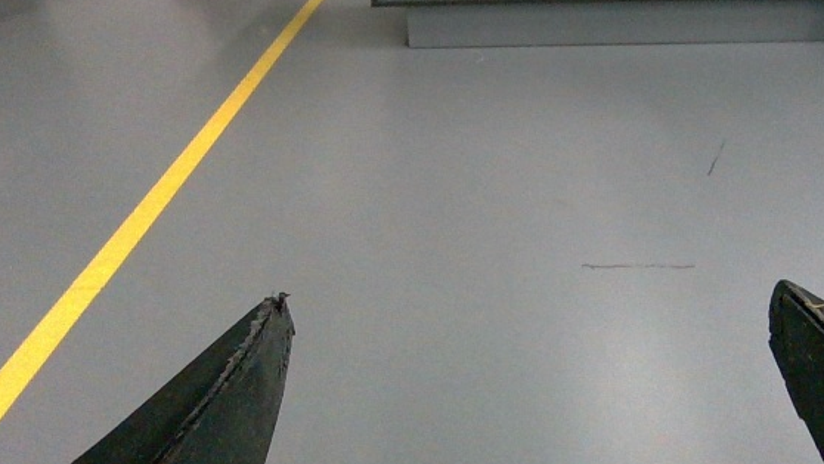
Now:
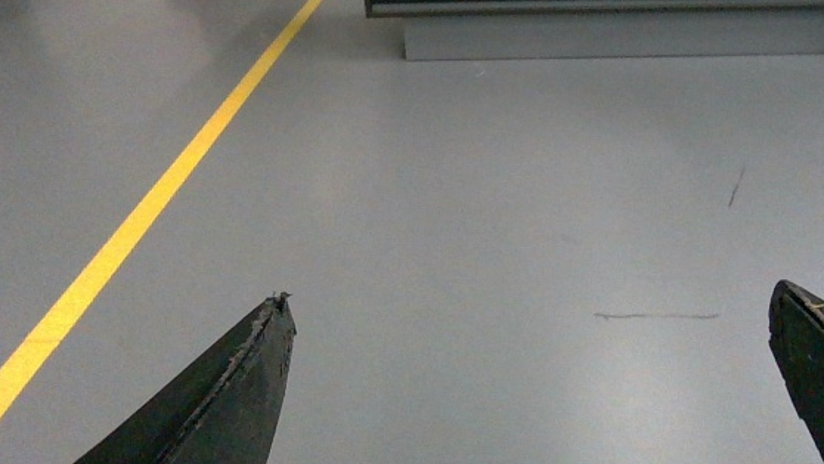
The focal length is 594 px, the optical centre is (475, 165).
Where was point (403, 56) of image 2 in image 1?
[407, 44]
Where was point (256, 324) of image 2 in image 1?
on the gripper
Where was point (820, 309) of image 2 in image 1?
on the gripper
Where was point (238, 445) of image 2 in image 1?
on the gripper
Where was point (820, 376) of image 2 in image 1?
on the gripper
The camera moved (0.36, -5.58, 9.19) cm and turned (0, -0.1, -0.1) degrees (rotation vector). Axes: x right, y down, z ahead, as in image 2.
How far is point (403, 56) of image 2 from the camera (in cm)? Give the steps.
In image 1: (407, 44)
Lens distortion: small
With the camera's turn undone = (407, 44) rotated by (0, 0.1, 0.1) degrees = (408, 44)
Shift in y = 44 − 56 = -12 px
Pixels from centre = 44 − 165 = -121 px
Depth = (focal length × move down − pixels from centre × move ahead) ÷ shift = (594 × (-5.58) − (-121) × 9.19) ÷ (-12) = (-3314.52 − (-1111.99)) ÷ (-12) = -2202.53 ÷ (-12) = 183.5 cm
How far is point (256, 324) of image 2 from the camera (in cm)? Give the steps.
In image 1: it moves with the camera, so can't triangulate
Estimated depth ≈ 8.8 cm
